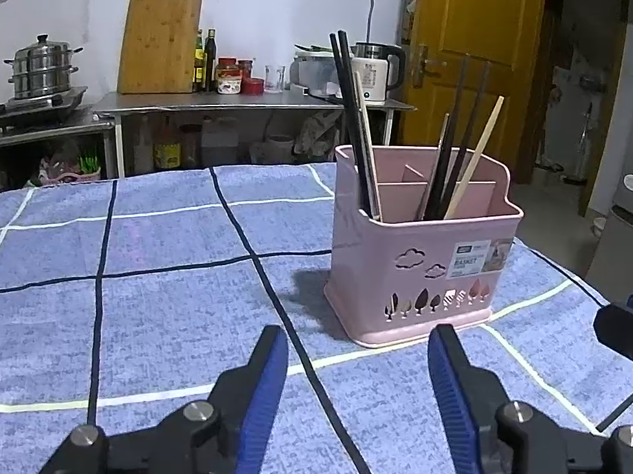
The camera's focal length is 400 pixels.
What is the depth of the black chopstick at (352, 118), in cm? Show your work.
True size ≈ 12.5 cm
Edge pixels: (338, 42), (370, 216)
Apparent size = √((370 − 338)² + (216 − 42)²) = 177 px
Distance = focal length × true size ÷ apparent size = 400 × 12.5 ÷ 177 = 28.2 cm
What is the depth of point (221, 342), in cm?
29.2
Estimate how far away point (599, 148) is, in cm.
265.0
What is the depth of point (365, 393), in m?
0.263
